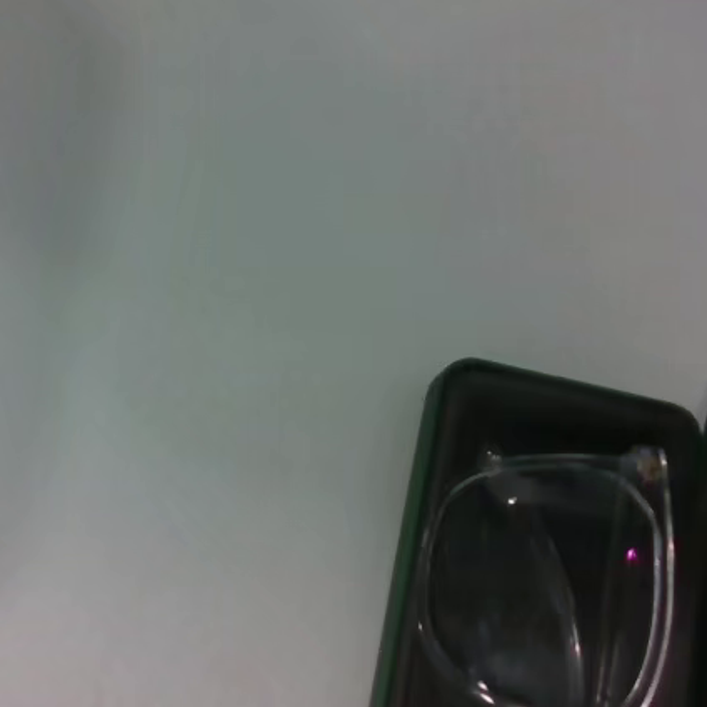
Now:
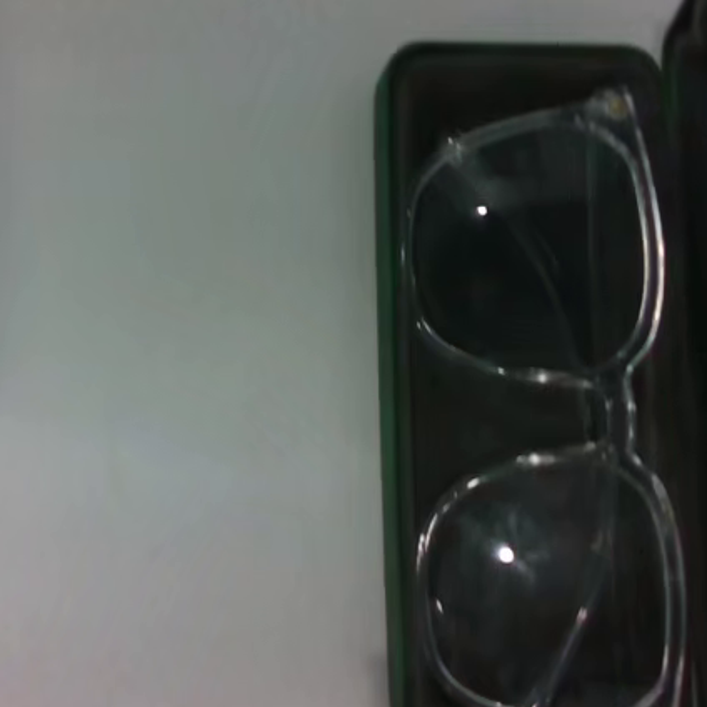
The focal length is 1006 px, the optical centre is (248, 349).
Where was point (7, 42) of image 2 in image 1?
[106, 262]
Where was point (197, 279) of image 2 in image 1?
[225, 518]
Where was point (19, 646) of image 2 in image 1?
out of view
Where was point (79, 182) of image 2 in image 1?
[138, 402]
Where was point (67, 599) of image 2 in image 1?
out of view
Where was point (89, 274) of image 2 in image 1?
[125, 491]
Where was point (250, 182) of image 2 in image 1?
[297, 437]
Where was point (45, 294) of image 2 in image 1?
[80, 501]
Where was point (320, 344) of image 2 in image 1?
[329, 610]
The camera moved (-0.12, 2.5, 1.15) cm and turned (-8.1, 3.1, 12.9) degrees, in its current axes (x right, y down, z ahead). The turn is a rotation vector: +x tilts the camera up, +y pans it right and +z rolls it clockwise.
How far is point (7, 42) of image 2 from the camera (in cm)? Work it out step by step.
Match in image 1: (106, 262)
Lens distortion: small
With the camera's turn undone = (106, 262) rotated by (8.1, -3.1, -12.9) degrees = (14, 157)
Disparity in y = 157 - 42 = 115 px
Pixels from centre = 157 - 349 = -192 px
Depth = (focal length * move down - pixels from centre * move ahead) / disparity = (1006 * 2.5 - (-192) * 1.15) / 115 = (2515 - (-220.8)) / 115 = 2735.8 / 115 = 23.8 cm
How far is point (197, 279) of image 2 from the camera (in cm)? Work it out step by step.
Match in image 1: (225, 518)
Lens distortion: small
With the camera's turn undone = (225, 518) rotated by (8.1, -3.1, -12.9) degrees = (194, 382)
Disparity in y = 382 - 279 = 103 px
Pixels from centre = 382 - 349 = 33 px
Depth = (focal length * move down - pixels from centre * move ahead) / disparity = (1006 * 2.5 - 33 * 1.15) / 103 = (2515 - 37.95) / 103 = 2477.05 / 103 = 24.0 cm
